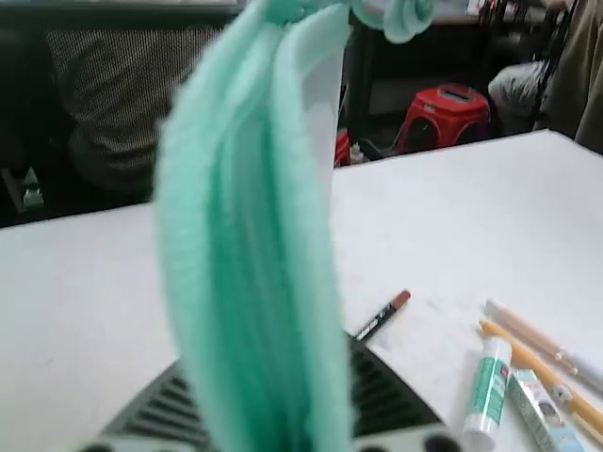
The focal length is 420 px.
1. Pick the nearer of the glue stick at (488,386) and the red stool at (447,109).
The nearer one is the glue stick.
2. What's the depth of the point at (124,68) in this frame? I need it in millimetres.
644 mm.
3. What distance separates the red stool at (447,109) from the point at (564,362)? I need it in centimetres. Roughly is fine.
About 126 cm, straight-line.
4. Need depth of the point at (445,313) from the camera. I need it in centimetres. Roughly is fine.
About 35 cm from the camera.
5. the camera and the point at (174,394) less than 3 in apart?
no
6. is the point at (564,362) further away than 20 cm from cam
yes
